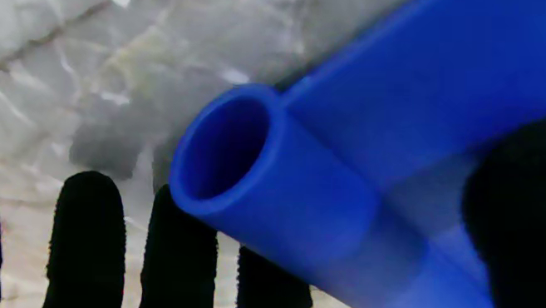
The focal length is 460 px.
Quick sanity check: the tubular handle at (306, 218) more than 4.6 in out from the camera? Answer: no
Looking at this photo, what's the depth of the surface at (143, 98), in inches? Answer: 3.5 in, roughly.
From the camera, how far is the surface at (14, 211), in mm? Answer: That's 119 mm.
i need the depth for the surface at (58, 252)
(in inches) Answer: Estimated at 3.3 in.
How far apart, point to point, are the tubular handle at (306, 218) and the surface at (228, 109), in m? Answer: I'd say 0.025 m.
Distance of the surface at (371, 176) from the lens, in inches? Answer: Somewhere near 3.7 in.
